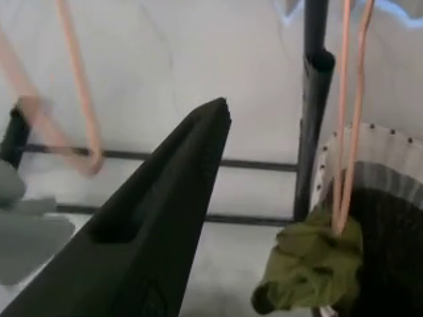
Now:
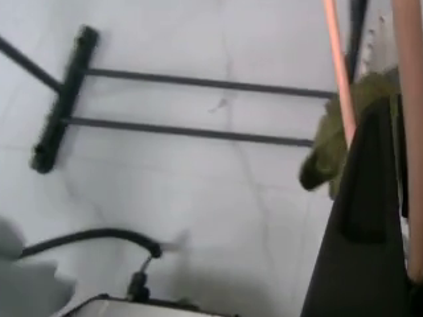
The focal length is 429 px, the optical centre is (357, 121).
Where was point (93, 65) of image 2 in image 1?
[31, 140]
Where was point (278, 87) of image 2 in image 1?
[234, 159]
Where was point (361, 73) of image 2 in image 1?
[313, 200]
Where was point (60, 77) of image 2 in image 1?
out of view
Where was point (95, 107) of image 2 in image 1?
[35, 187]
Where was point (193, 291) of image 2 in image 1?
out of view
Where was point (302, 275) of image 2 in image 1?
out of view
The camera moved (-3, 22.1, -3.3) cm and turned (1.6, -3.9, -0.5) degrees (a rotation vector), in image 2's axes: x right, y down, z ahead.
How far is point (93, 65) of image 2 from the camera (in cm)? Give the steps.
Same point in image 1: (31, 140)
Lens distortion: too large to triangulate
Depth ≈ 115.7 cm
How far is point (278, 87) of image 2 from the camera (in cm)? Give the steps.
Same point in image 1: (234, 159)
Lens distortion: small
Without the rotation = (234, 159) rotated by (-1.6, 3.9, 0.5) degrees = (264, 169)
Parallax in y = 169 - 87 = 82 px
Pixels from centre = 169 - 121 = 48 px
Depth = (focal length · move down - pixels from centre · move ahead) / parallax = (429 · 22.1 - 48 · (-3.3)) / 82 = (9480.9 - (-158.4)) / 82 = 9639.3 / 82 = 117.6 cm
